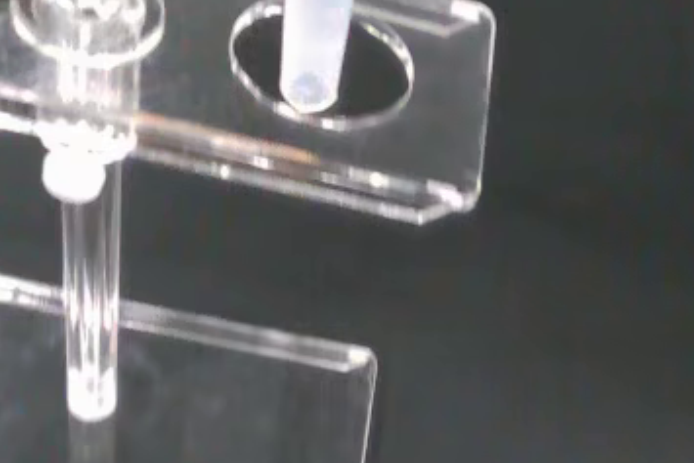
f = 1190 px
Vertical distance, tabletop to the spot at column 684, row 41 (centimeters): 0.0
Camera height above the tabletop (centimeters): 38.8
